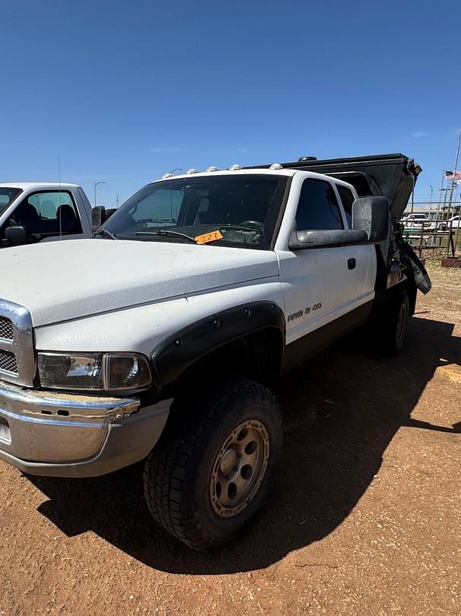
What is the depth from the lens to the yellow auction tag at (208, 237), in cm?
283.6
